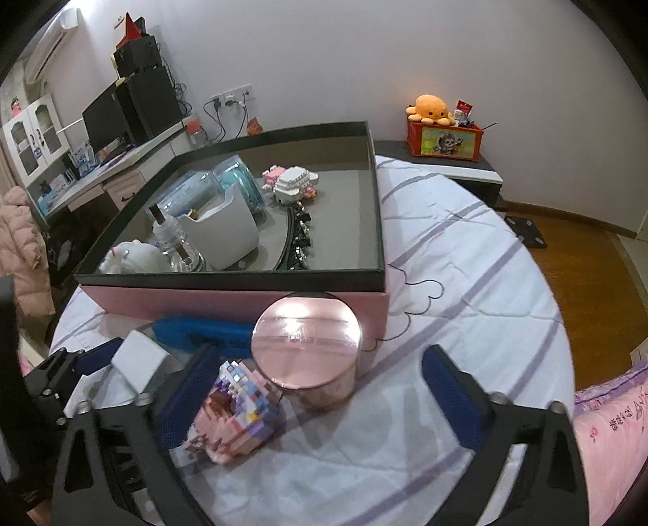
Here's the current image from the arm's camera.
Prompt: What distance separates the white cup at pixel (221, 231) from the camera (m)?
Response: 0.170 m.

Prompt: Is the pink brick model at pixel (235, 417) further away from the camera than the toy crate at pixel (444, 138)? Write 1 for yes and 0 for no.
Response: 0

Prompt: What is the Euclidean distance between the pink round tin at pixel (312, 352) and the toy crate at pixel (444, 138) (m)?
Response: 1.102 m.

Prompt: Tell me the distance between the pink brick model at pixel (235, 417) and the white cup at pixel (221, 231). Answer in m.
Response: 0.125 m.

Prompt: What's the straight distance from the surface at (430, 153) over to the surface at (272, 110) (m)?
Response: 0.787 m.

